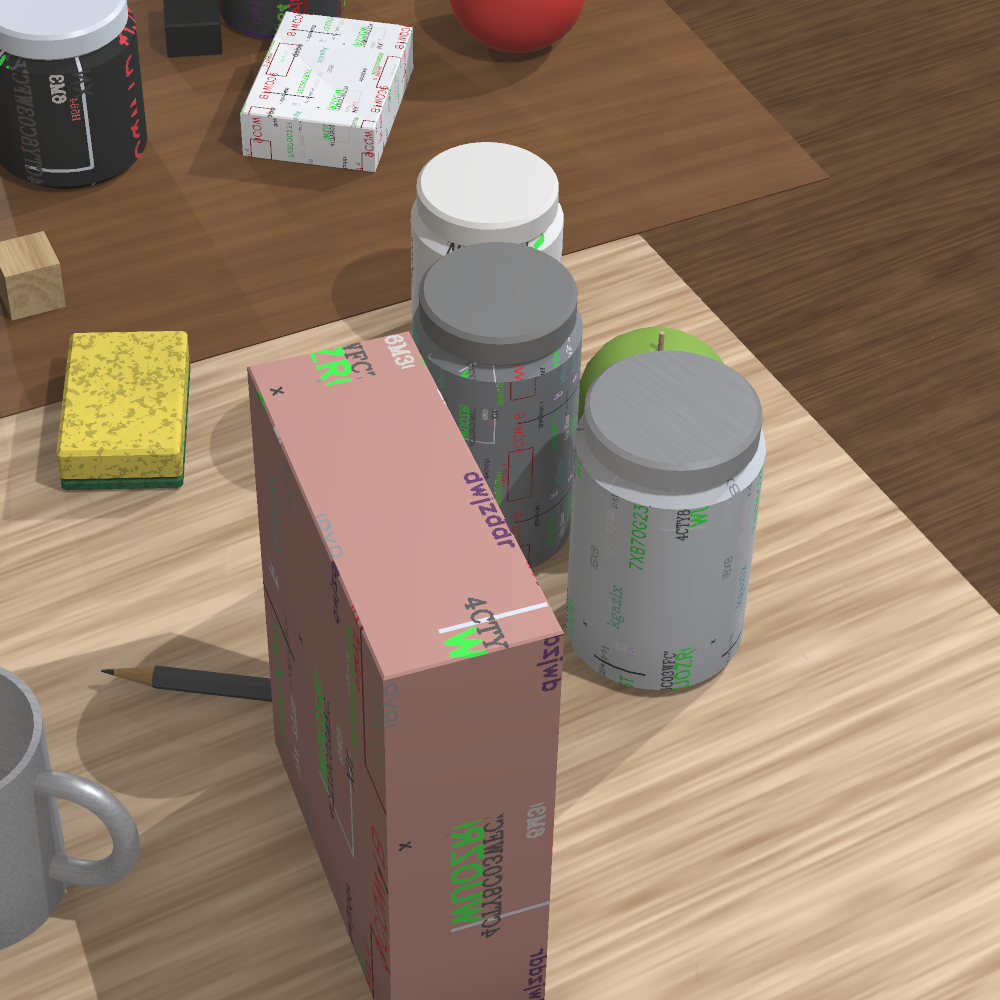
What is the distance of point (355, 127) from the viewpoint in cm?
125.8

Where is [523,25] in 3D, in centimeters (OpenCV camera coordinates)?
(1.3, -26.0, 131.8)

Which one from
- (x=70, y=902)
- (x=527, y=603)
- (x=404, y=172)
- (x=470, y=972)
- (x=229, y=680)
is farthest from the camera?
(x=404, y=172)

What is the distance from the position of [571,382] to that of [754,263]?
5.589 feet

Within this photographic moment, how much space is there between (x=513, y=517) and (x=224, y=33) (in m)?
0.459

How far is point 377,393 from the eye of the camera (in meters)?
0.842

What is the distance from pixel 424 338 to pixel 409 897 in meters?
0.262

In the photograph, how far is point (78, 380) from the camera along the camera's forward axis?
1.119 m

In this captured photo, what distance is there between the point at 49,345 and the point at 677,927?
0.445 metres

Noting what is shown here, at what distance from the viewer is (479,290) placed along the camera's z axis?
3.255 ft

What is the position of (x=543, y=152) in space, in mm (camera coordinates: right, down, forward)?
(23, -187, 1293)

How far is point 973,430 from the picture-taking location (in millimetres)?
2487

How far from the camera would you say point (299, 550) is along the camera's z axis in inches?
32.94

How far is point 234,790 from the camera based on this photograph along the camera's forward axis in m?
0.980

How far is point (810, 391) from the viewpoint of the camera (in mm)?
2526

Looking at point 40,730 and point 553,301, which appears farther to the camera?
point 553,301

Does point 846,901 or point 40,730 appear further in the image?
point 846,901
